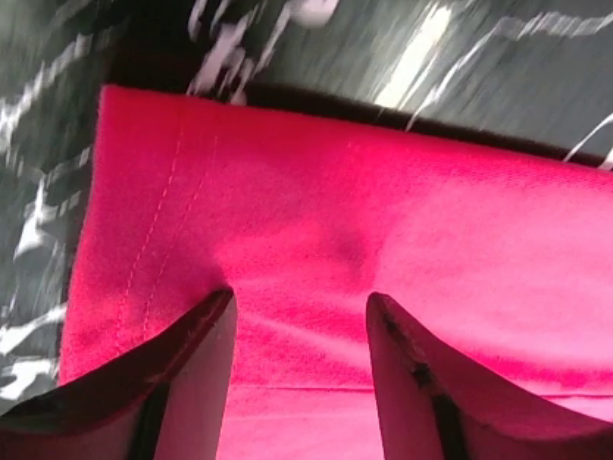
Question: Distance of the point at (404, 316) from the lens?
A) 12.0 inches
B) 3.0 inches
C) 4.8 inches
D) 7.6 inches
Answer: C) 4.8 inches

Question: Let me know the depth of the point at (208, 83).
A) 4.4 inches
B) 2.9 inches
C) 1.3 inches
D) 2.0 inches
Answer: A) 4.4 inches

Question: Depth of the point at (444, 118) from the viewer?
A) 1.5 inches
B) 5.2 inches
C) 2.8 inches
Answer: B) 5.2 inches

